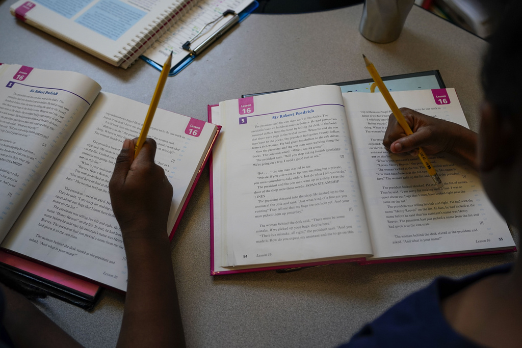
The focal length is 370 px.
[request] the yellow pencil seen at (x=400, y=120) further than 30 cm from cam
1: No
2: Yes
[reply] 2
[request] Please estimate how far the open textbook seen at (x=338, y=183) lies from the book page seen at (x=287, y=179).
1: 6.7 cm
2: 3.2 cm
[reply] 1
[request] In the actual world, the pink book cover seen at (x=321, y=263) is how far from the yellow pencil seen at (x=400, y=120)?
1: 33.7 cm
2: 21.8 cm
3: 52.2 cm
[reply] 2
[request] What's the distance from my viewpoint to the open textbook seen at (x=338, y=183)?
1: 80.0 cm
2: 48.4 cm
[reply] 2
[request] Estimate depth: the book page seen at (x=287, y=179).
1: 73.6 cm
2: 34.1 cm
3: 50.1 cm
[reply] 3
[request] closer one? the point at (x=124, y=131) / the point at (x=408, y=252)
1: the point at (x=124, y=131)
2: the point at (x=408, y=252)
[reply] 2
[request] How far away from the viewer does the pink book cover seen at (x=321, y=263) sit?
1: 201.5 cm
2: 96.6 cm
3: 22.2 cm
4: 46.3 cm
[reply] 4
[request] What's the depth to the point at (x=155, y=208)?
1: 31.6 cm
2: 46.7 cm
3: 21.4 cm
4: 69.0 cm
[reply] 2
